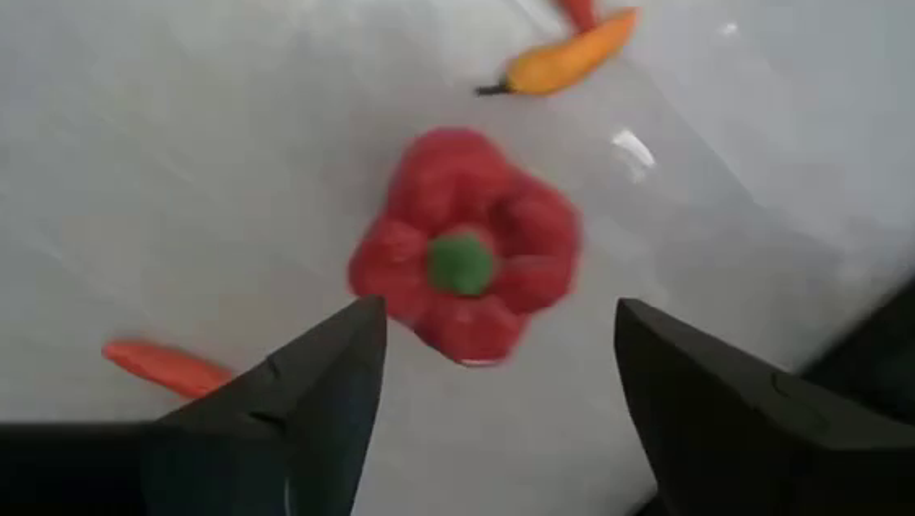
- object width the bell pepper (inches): 2.3
